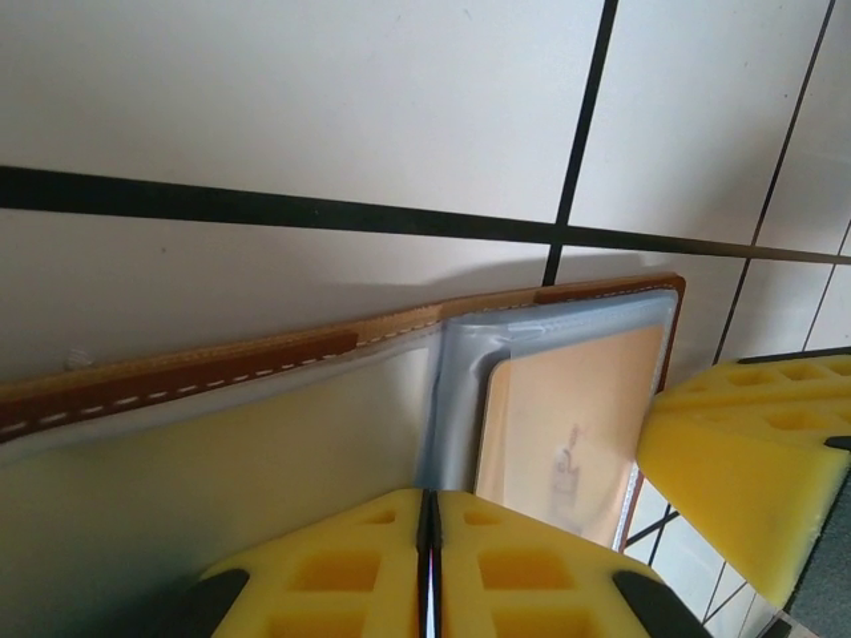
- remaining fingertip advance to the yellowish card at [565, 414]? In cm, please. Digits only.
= 1.7
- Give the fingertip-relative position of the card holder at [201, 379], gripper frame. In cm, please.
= left 2.9, up 3.6, back 1.3
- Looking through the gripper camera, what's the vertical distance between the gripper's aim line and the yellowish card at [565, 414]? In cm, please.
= up 1.0
